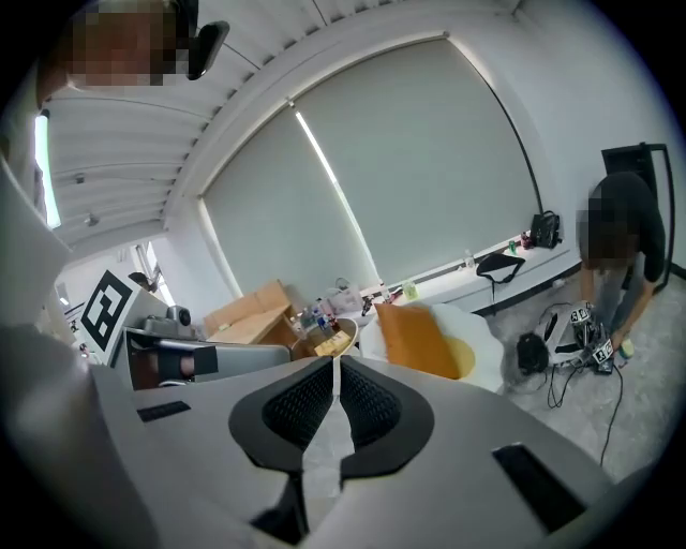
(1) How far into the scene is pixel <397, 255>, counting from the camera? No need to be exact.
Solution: 4 ft or so.
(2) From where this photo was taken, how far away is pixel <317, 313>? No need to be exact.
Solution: Estimated at 4 ft.
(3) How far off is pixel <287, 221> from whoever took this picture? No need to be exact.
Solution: Roughly 5 ft.
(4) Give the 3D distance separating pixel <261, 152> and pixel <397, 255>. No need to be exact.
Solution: I get 6 ft.
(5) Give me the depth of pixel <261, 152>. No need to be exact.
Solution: 4 ft or so.
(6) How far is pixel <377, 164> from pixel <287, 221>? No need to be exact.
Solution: Estimated: 3 ft.
